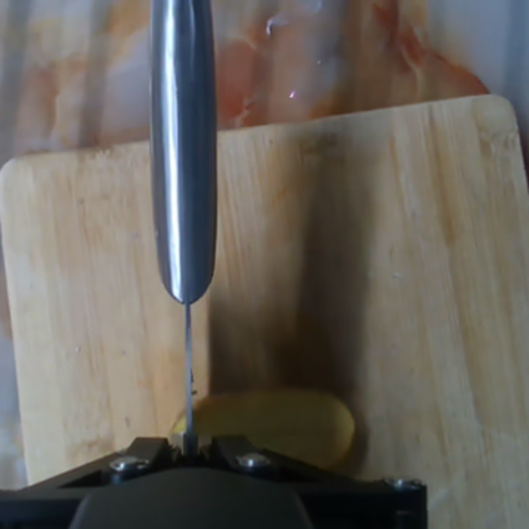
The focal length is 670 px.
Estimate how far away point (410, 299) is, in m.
0.292
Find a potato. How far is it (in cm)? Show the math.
Pixel: (296, 421)
Opposite edges: (203, 399), (351, 438)
Size in the image = √((351 - 203)² + (438 - 399)²) = 153 px
Physical size ≈ 6.5 cm
Depth = focal length × physical size / size in the image = 670 × 6.5 / 153 = 28.5 cm
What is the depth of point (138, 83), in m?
0.316
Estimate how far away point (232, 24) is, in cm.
31.8
